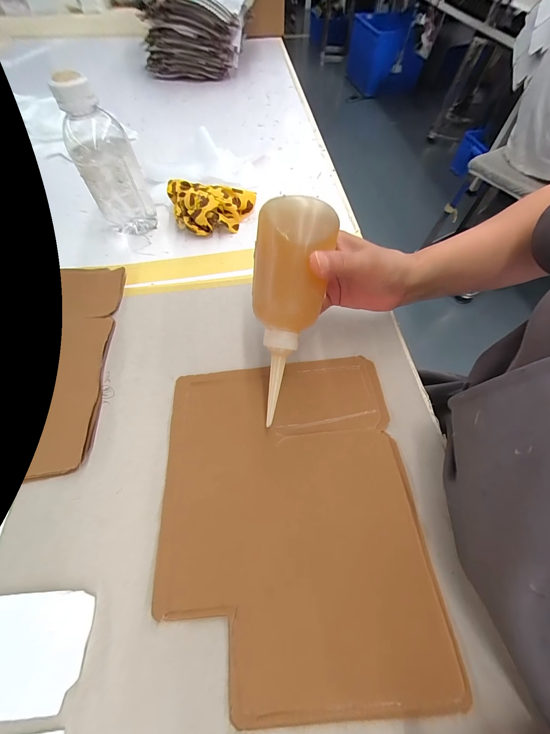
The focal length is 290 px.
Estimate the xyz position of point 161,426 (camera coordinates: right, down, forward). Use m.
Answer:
(-0.106, 0.055, 0.268)

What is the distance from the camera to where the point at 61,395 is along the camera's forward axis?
0.282 m

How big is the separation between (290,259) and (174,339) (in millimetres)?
165

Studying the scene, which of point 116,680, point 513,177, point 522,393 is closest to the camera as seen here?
point 522,393

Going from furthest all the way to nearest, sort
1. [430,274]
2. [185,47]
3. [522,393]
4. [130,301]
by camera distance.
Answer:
[185,47] > [130,301] > [430,274] > [522,393]

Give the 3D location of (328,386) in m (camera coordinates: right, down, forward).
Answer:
(0.053, 0.019, 0.282)

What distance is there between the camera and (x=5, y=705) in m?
0.174

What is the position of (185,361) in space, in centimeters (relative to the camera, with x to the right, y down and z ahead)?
(-9.4, -0.6, 30.1)

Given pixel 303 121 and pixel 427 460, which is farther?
pixel 303 121

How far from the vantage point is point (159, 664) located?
0.614 ft

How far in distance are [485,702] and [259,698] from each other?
136mm

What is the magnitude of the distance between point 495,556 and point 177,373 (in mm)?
277

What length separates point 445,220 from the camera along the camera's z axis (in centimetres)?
145.8

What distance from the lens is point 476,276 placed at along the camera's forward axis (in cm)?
28.0

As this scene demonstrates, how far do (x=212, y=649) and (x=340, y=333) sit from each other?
0.279 m

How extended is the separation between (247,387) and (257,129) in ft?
1.865

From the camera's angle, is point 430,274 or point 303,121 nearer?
point 430,274

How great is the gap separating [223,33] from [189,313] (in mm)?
740

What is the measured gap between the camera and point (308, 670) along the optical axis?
182 millimetres

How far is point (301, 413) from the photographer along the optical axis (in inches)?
10.55

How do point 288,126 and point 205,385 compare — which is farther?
point 288,126

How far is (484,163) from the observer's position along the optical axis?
1.080 m

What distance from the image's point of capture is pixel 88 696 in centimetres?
17.9
